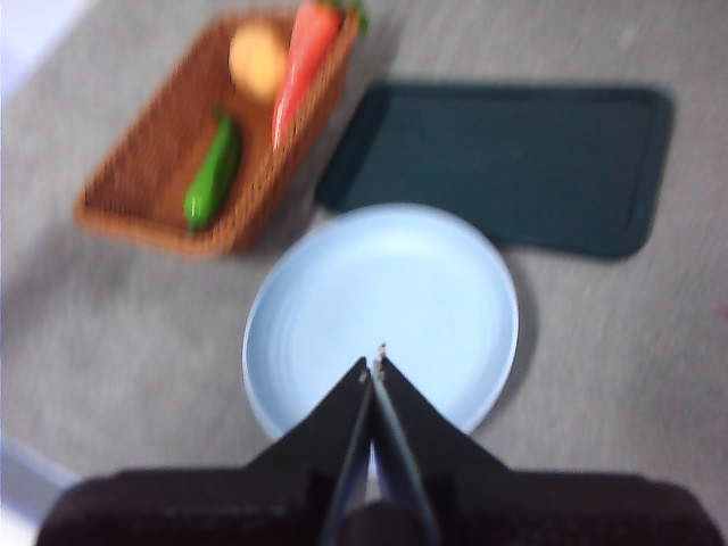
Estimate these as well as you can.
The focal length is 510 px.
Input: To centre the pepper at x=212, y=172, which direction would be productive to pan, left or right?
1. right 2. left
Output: 2.
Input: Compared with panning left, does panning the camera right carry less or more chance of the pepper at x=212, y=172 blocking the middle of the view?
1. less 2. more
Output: 1.
